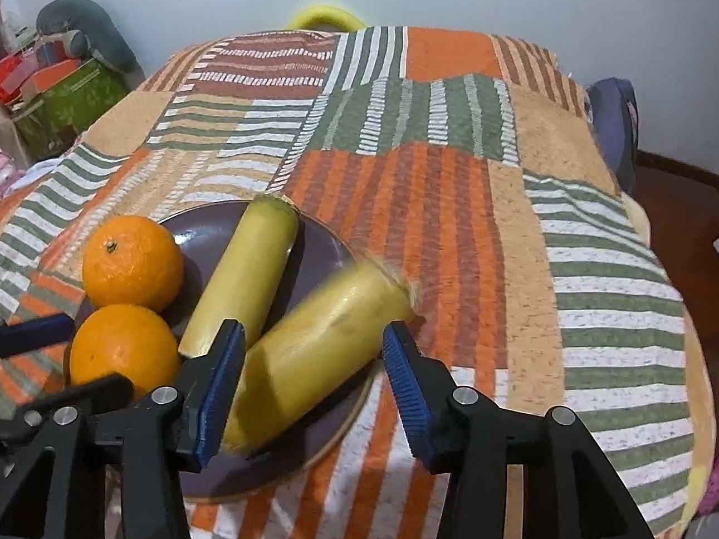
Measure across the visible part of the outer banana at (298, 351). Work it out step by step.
Actual span: about 3.9 cm
Edge pixels: (275, 324), (333, 391)
Span in pixels = sqrt((333 - 275)^2 + (391 - 324)^2) = 89 px
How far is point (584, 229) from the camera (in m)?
0.195
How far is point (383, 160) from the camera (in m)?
0.274
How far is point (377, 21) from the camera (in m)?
0.996
